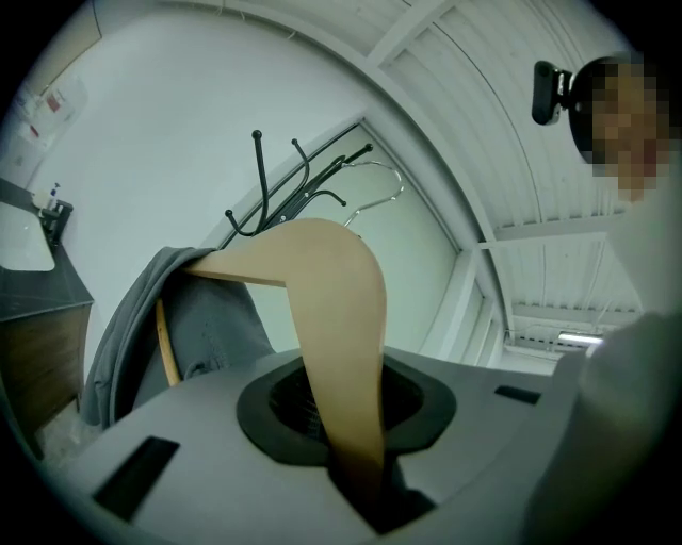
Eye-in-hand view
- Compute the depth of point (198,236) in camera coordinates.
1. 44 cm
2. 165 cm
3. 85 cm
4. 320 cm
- 1. 44 cm
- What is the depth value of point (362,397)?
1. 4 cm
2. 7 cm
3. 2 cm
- 2. 7 cm
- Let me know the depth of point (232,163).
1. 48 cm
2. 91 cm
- 1. 48 cm
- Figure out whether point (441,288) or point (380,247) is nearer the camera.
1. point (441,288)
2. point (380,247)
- 2. point (380,247)
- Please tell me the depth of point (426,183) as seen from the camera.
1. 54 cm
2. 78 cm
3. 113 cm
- 3. 113 cm
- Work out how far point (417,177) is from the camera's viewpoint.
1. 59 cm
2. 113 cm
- 2. 113 cm
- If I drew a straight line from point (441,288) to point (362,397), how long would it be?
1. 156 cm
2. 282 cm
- 1. 156 cm
